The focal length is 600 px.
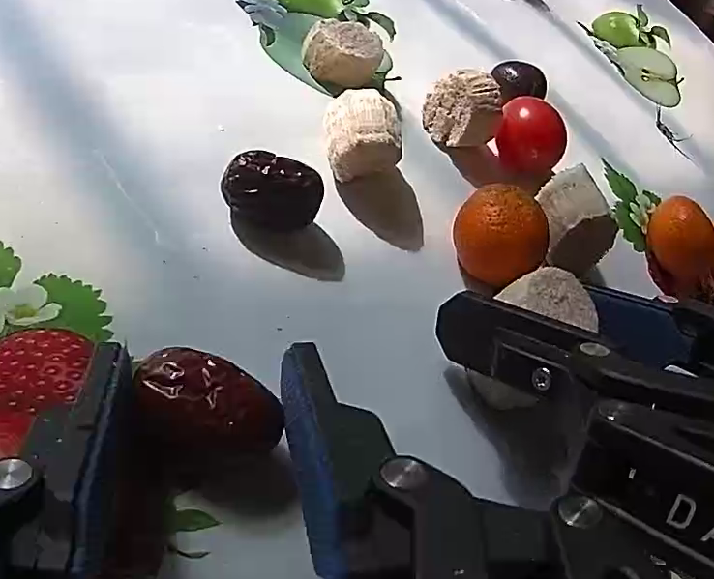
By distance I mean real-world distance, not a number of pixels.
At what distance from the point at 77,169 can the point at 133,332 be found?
0.050 m

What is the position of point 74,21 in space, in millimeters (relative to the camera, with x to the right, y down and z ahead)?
(-95, -92, 172)

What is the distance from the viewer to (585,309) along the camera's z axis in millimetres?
155

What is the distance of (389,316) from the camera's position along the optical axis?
0.163 metres

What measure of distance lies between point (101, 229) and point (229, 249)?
0.034 meters

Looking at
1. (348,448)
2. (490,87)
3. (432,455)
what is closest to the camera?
(348,448)

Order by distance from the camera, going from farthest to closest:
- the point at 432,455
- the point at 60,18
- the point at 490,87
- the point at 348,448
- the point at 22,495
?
the point at 490,87
the point at 60,18
the point at 432,455
the point at 348,448
the point at 22,495

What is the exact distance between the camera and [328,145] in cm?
17.7

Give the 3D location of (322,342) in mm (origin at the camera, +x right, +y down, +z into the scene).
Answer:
(-8, 13, 149)

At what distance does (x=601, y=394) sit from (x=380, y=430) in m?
0.046

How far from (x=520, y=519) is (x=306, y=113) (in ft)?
0.495

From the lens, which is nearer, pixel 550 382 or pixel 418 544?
pixel 418 544

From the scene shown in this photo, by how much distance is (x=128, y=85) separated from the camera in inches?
6.55

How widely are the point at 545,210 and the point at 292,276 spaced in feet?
0.297

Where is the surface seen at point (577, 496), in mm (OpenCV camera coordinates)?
(34, 31, 82)

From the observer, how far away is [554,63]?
1.003ft

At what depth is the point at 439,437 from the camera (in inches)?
5.89

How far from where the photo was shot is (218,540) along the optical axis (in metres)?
0.113

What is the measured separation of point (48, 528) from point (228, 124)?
13.7cm

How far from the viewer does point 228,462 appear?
0.392 ft

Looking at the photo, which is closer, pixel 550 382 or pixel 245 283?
pixel 550 382

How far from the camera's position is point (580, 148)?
0.855 ft

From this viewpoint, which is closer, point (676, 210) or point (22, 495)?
point (22, 495)
